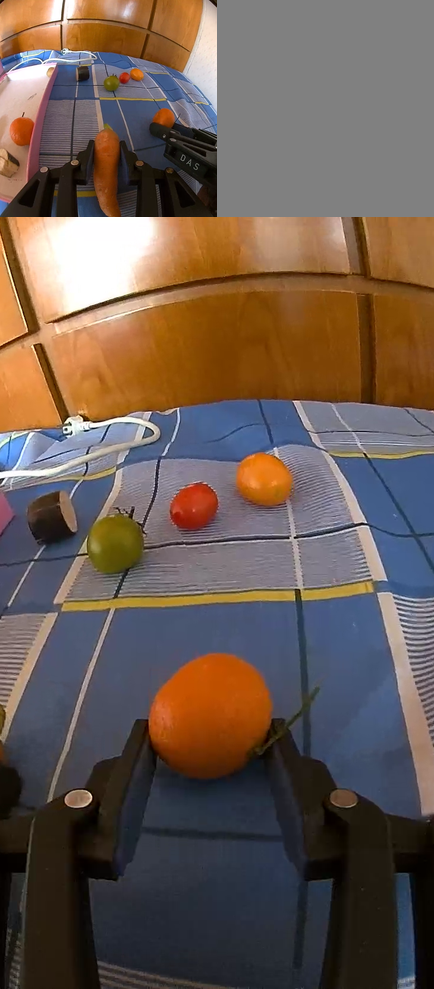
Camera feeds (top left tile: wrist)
Looking at this photo, what's the depth of the long orange carrot near (x=106, y=163), in cm? Answer in JSON.
Answer: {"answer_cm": 8.8}
Distance of the small orange fruit near (x=137, y=74) from the lens, in cm? Answer in JSON.
Answer: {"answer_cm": 26.0}
Camera distance of the green tomato near (x=111, y=83), in cm? Answer in JSON.
Answer: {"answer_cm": 20.3}
what depth is the pink box near (x=40, y=110) at
Answer in cm. Answer in JSON.
Answer: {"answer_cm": 11.9}
The red tomato near (x=124, y=77) nearer to the lens than pixel (x=66, y=157)? Answer in JSON.
Answer: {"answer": false}
Pixel (x=55, y=103) or pixel (x=159, y=145): which one is farther away from the camera? Answer in JSON.
Answer: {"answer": "pixel (x=55, y=103)"}
Camera-to-pixel (x=94, y=197) range, in cm? Answer in JSON.
Answer: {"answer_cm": 7.5}
